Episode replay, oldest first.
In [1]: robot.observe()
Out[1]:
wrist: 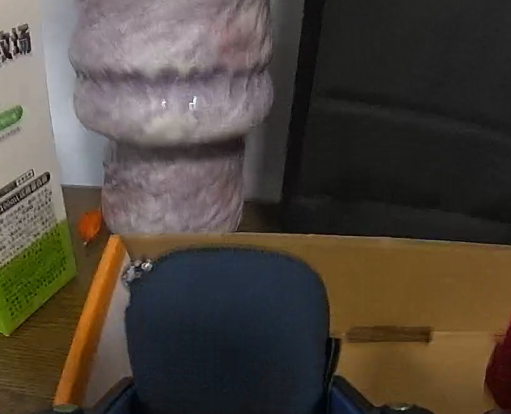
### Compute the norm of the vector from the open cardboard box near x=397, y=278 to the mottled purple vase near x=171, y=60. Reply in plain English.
Straight-line distance, the open cardboard box near x=397, y=278 to the mottled purple vase near x=171, y=60: 17.1 cm.

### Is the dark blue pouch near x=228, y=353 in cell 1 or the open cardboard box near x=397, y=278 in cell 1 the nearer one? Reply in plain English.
Of the dark blue pouch near x=228, y=353 in cell 1 and the open cardboard box near x=397, y=278 in cell 1, the one in front from the camera's view is the dark blue pouch.

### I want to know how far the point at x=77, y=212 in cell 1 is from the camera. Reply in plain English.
The range from the camera to the point at x=77, y=212 in cell 1 is 36.5 cm.

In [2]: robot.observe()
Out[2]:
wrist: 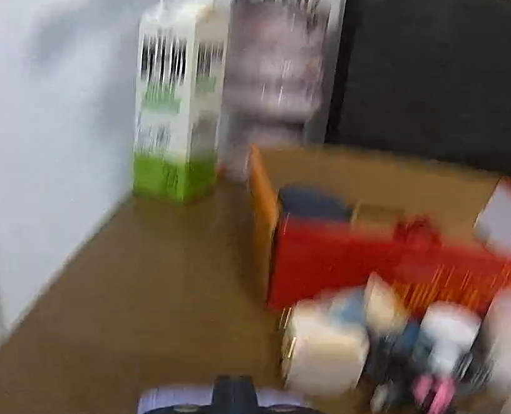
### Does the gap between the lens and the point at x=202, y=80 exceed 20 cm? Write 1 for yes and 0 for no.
1

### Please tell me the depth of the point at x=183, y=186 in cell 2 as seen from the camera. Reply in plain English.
Relative to the camera, the point at x=183, y=186 in cell 2 sits at a depth of 50.5 cm.

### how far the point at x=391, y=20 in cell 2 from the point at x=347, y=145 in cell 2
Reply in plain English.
The point at x=391, y=20 in cell 2 and the point at x=347, y=145 in cell 2 sit about 16.8 cm from each other.

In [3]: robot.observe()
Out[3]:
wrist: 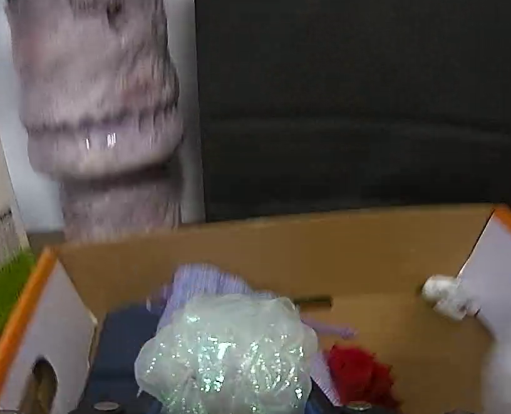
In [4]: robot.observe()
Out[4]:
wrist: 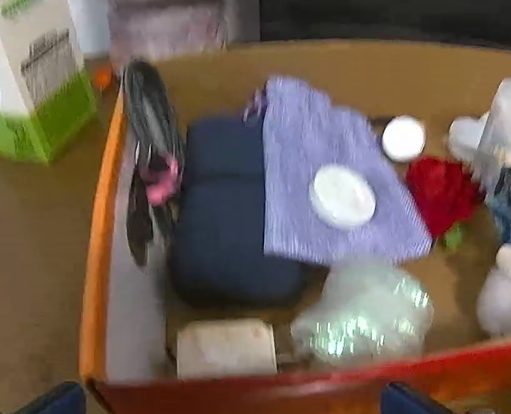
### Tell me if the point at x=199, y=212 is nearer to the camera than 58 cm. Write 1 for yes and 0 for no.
1

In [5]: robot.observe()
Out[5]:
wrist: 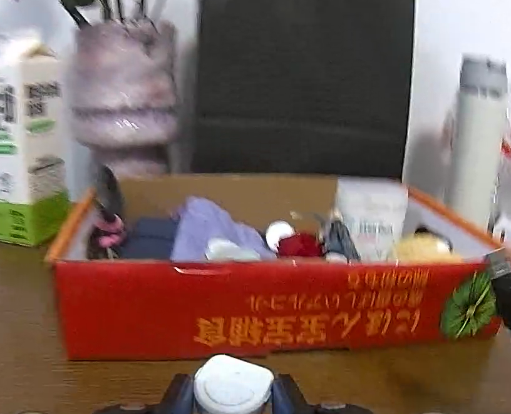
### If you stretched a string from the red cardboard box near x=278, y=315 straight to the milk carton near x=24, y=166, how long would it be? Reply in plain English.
The red cardboard box near x=278, y=315 and the milk carton near x=24, y=166 are 30.8 cm apart.

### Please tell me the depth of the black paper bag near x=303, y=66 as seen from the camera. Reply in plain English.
The distance between the camera and the black paper bag near x=303, y=66 comes out to 51.9 cm.

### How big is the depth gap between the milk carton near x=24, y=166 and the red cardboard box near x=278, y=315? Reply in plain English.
Relative to the red cardboard box near x=278, y=315, the milk carton near x=24, y=166 is further back by 14.7 cm.

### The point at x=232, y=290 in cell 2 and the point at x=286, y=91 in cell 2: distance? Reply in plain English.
A string stretched from the point at x=232, y=290 in cell 2 to the point at x=286, y=91 in cell 2 would measure 28.4 cm.

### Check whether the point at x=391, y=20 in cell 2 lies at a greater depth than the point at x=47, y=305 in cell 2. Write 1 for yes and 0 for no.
1

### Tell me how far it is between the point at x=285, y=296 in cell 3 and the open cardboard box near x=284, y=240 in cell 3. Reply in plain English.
Taking depth into account, the point at x=285, y=296 in cell 3 and the open cardboard box near x=284, y=240 in cell 3 are 4.3 cm apart.

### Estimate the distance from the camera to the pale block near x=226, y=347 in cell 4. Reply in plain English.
The camera sees the pale block near x=226, y=347 in cell 4 at a depth of 19.0 cm.

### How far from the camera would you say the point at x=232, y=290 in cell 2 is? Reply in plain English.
The distance between the camera and the point at x=232, y=290 in cell 2 comes out to 35.0 cm.

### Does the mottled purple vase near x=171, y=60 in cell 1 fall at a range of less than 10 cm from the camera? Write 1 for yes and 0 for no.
0

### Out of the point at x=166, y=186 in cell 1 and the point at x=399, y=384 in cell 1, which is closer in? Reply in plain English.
Of the point at x=166, y=186 in cell 1 and the point at x=399, y=384 in cell 1, the lower depth value goes to the point at x=399, y=384 in cell 1.

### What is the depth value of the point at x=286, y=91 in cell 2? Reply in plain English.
The camera depth at the point at x=286, y=91 in cell 2 is 54.4 cm.

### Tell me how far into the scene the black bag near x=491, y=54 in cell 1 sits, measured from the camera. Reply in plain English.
The z-distance from the camera to the black bag near x=491, y=54 in cell 1 is 23.8 cm.

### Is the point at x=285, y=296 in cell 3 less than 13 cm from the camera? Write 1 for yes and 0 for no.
0

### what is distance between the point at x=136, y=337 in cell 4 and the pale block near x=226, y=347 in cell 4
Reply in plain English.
The pale block near x=226, y=347 in cell 4 lies at a distance from the point at x=136, y=337 in cell 4 of about 3.9 cm.

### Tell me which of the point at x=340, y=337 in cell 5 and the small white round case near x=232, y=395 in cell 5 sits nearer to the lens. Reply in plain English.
The nearer to the camera, of the point at x=340, y=337 in cell 5 and the small white round case near x=232, y=395 in cell 5, is the small white round case near x=232, y=395 in cell 5.

